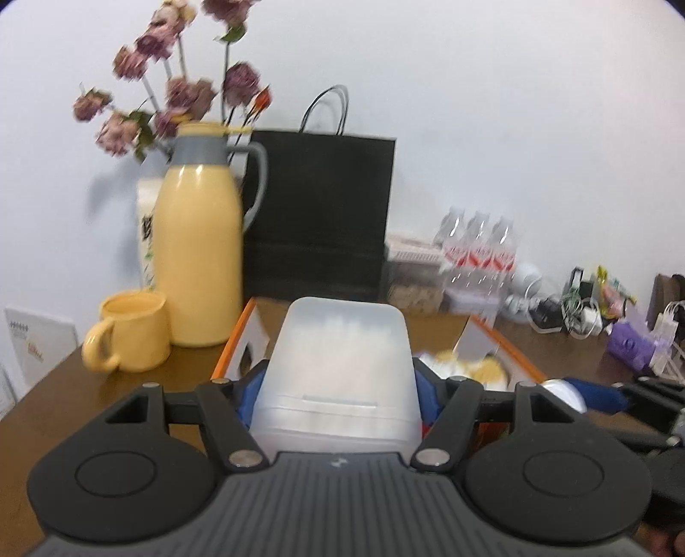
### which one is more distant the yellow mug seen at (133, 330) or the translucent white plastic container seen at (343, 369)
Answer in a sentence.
The yellow mug is farther.

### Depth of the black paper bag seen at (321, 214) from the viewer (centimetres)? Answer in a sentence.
I'd say 53.9 centimeters.

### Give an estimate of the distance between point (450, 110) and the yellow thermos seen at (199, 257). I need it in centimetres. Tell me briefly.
Around 57.7 centimeters.

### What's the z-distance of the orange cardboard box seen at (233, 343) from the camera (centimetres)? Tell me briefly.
About 31.2 centimeters.

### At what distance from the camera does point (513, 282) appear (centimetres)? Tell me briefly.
Somewhere near 66.4 centimeters.

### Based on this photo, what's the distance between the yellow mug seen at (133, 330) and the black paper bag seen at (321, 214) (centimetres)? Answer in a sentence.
They're about 35.2 centimeters apart.

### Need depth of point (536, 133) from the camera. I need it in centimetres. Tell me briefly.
Depth: 60.2 centimeters.

